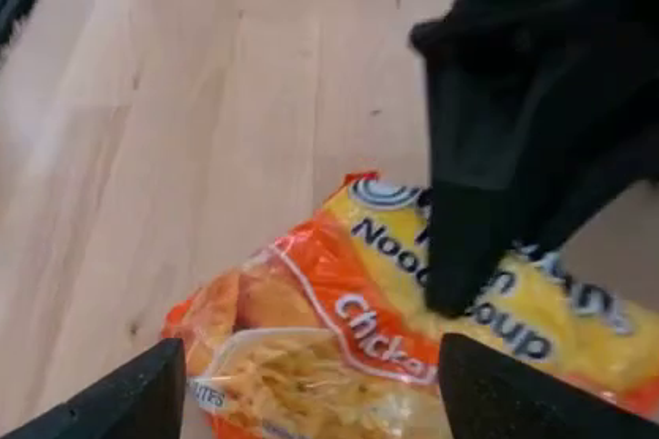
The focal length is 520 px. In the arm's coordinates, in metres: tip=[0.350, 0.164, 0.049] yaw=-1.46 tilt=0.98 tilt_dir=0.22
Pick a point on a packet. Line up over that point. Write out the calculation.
Packet: pixel (310, 330)
Spot straight below the gripper: (320, 404)
Error right in the picture ≈ -0.001 m
Error up in the picture ≈ 0.019 m
Picture right, in the arm's axes = (cos(yaw), sin(yaw)) = (cos(-1.46), sin(-1.46)) = (0.111, -0.994)
Picture up, in the arm's axes = (-sin(yaw), cos(yaw)) = (0.994, 0.111)
Move = error right × picture right + error up × picture up = -0.001 × (0.111, -0.994) + 0.019 × (0.994, 0.111) = (0.019, 0.003) m
New position = tip + move = (0.350, 0.164) + (0.019, 0.003) = (0.369, 0.167) m
Distance to move = √(0.019² + 0.003²) = 0.019 m
Lined up to begin with (within 0.02 m)? 0.019 < 0.02, so yes
